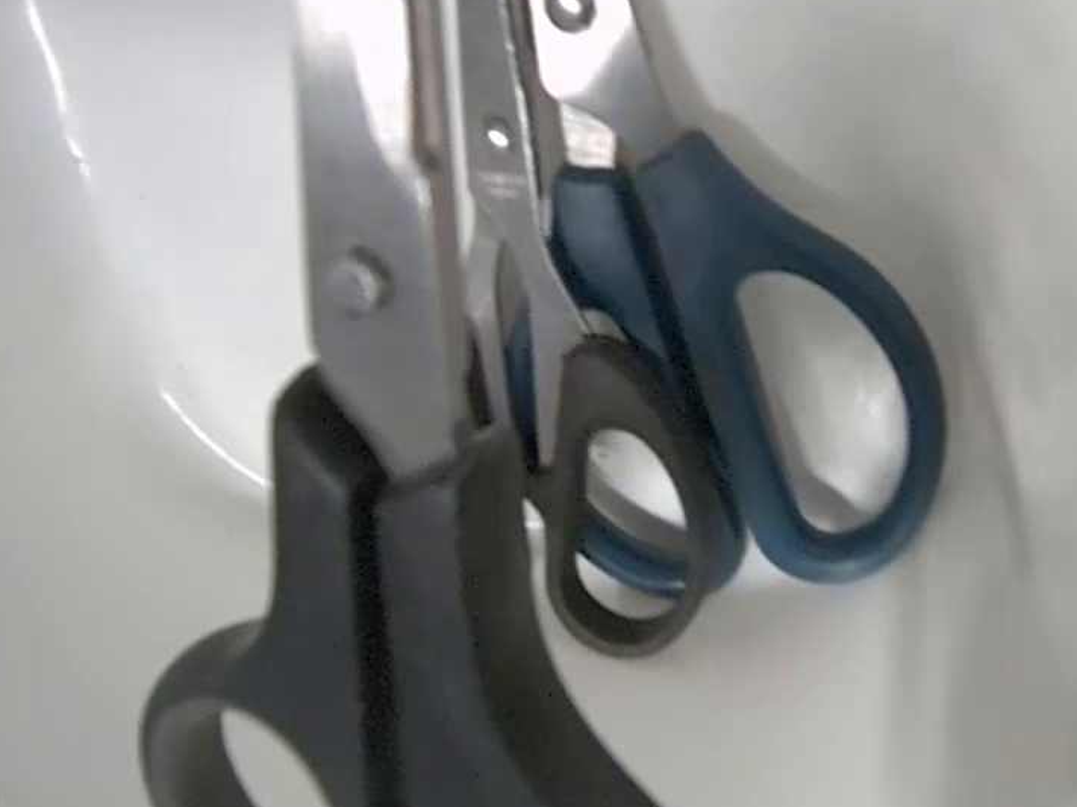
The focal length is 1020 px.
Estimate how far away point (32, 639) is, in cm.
14.8
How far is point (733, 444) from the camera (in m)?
0.150
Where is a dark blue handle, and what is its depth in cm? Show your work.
Position in the image: (714, 235)
Opposite edges: (645, 165), (913, 537)
Apparent size = sqrt((913 - 645)^2 + (537 - 165)^2) = 458 px
Actual size ≈ 6.5 cm
Depth = focal length * actual size / apparent size = 1020 * 6.5 / 458 = 14.5 cm
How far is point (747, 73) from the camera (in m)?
0.135
